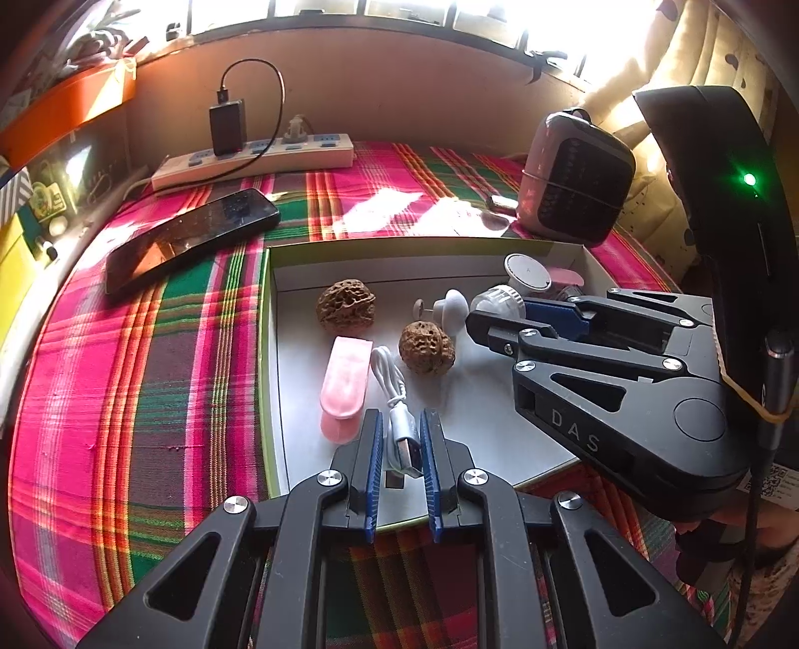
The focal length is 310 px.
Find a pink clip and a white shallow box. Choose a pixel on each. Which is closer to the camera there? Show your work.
Pink clip: pixel (342, 395), depth ≈ 11.9 cm
White shallow box: pixel (403, 269), depth ≈ 19.2 cm
Comparison: 11.9 < 19.2
Answer: pink clip
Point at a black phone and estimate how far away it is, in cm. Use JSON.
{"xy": [151, 255], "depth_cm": 17.6}
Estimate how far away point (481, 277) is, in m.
0.216
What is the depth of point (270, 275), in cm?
15.6
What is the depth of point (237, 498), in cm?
6.6
